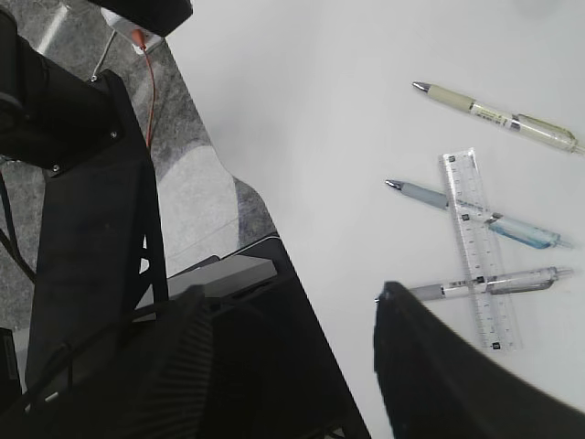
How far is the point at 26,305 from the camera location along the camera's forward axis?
54.63 inches

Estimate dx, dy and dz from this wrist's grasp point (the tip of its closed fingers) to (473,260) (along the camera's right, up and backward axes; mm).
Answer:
(146, -21, -242)

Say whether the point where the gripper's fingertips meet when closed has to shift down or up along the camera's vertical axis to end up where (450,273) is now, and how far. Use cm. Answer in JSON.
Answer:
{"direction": "down", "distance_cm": 3.3}

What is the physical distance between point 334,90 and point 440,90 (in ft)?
0.321

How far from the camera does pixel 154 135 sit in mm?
1403

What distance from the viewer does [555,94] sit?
373 millimetres

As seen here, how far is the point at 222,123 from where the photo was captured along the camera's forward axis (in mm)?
466

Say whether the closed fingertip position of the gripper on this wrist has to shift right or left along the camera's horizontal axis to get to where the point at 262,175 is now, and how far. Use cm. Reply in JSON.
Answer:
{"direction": "left", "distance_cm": 3.0}

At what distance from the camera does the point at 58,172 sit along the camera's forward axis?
18.25 inches

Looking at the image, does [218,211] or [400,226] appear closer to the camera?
[400,226]

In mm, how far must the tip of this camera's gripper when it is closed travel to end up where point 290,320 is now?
699

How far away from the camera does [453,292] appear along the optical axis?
0.361 m

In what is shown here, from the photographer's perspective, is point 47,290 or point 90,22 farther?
point 90,22

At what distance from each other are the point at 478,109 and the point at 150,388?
37.2 cm

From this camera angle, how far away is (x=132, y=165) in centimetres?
45.1

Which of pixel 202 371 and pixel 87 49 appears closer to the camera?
pixel 202 371

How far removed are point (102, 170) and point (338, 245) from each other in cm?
25.1

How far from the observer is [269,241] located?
1069mm

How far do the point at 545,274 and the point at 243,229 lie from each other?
3.146 ft

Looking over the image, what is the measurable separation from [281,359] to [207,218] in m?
0.634

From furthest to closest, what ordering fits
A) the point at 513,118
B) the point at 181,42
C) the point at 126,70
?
the point at 126,70, the point at 181,42, the point at 513,118

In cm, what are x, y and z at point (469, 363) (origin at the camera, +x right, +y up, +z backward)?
(3.1, -2.8, -7.9)

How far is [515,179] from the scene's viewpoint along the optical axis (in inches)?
14.59

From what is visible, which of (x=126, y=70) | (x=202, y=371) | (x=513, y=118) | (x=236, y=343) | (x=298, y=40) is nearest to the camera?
(x=202, y=371)

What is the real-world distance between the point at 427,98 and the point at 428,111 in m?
0.012

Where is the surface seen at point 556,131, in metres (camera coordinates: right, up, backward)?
(0.209, 0.057, -0.361)

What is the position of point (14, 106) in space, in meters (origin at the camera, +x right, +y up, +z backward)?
(-0.217, 0.074, -0.350)
